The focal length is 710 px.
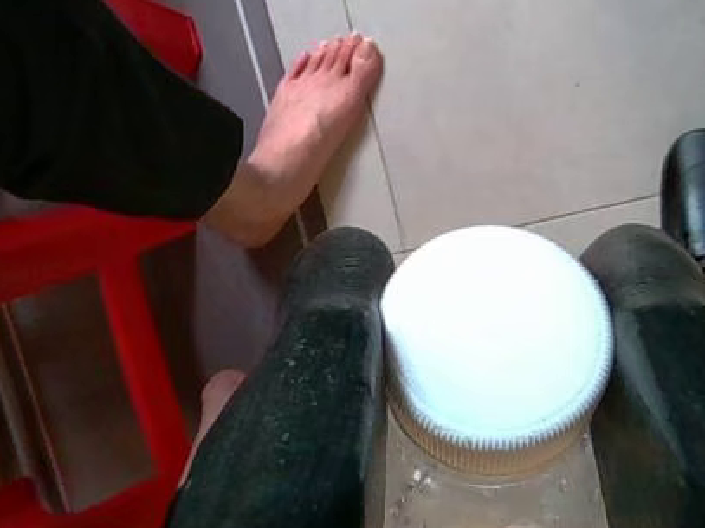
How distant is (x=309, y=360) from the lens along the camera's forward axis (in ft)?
0.222

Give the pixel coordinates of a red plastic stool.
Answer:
[80,257]

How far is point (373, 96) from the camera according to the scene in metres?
0.702

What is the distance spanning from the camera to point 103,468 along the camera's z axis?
89.1 cm

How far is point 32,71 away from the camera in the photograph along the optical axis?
14.76 inches

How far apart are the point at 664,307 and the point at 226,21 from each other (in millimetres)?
727

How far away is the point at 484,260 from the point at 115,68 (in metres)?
0.381

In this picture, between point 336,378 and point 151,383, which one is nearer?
point 336,378

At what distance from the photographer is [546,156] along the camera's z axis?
641 mm

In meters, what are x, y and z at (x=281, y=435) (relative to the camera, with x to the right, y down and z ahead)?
(-0.006, 0.014, 0.061)

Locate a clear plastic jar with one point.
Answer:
[494,404]

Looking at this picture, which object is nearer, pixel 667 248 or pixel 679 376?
pixel 679 376

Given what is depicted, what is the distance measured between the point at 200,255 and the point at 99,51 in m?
0.423

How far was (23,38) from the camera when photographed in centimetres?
36.6

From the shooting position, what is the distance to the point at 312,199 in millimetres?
737

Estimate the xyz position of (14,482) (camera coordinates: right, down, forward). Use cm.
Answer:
(-41.3, 26.9, 92.4)

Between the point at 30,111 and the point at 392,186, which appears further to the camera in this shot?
the point at 392,186

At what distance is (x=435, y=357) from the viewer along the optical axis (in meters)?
0.077
